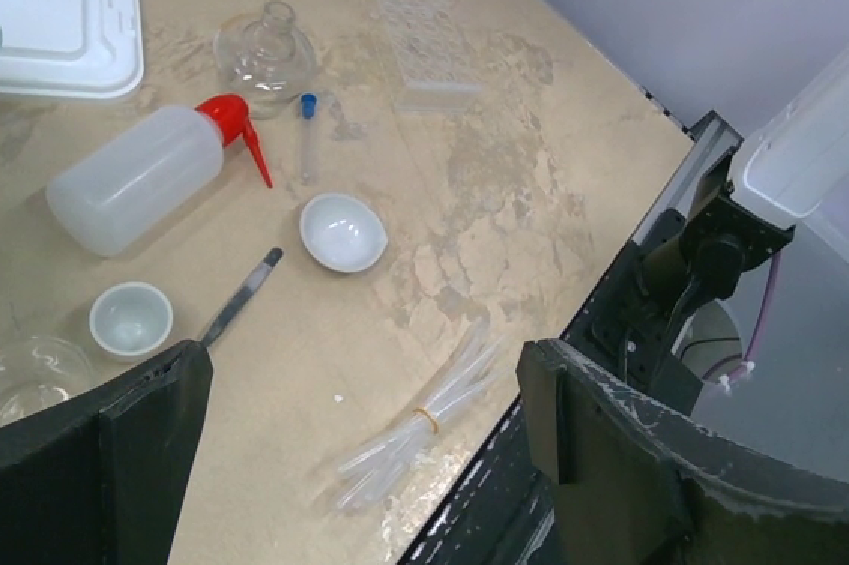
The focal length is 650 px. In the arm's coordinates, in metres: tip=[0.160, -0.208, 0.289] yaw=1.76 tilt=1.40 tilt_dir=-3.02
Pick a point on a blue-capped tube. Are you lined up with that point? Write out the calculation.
Blue-capped tube: pixel (307, 134)
Where the gripper would land, going straight down: (216, 526)
Offset right in the image ≈ 0.027 m
Offset up in the image ≈ 0.297 m
Image right, in the arm's axes = (cos(yaw), sin(yaw)) = (cos(1.76), sin(1.76)) = (-0.188, 0.982)
Image up, in the arm's axes = (-sin(yaw), cos(yaw)) = (-0.982, -0.188)
Move = offset right · image right + offset up · image up = 0.027 · (-0.188, 0.982) + 0.297 · (-0.982, -0.188) = (-0.297, -0.029) m
New position = tip + move = (0.160, -0.208) + (-0.297, -0.029) = (-0.137, -0.237) m
Distance to move = √((-0.297)² + (-0.029)²) = 0.298 m
Lined up (within 0.02 m)? 0.298 ≥ 0.02, so no
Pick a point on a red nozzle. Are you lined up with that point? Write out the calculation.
Red nozzle: pixel (230, 116)
Where the gripper would land, going straight down: (216, 526)
Offset right in the image ≈ -0.036 m (as if seen from straight overhead; perspective puts the point's pixel right of the landing spot)
Offset up in the image ≈ 0.260 m
Image right, in the arm's axes = (cos(yaw), sin(yaw)) = (cos(1.76), sin(1.76)) = (-0.188, 0.982)
Image up, in the arm's axes = (-sin(yaw), cos(yaw)) = (-0.982, -0.188)
Move = offset right · image right + offset up · image up = -0.036 · (-0.188, 0.982) + 0.260 · (-0.982, -0.188) = (-0.249, -0.084) m
New position = tip + move = (0.160, -0.208) + (-0.249, -0.084) = (-0.089, -0.292) m
Distance to move = √((-0.249)² + (-0.084)²) = 0.263 m
Lined up (within 0.02 m)? 0.263 ≥ 0.02, so no
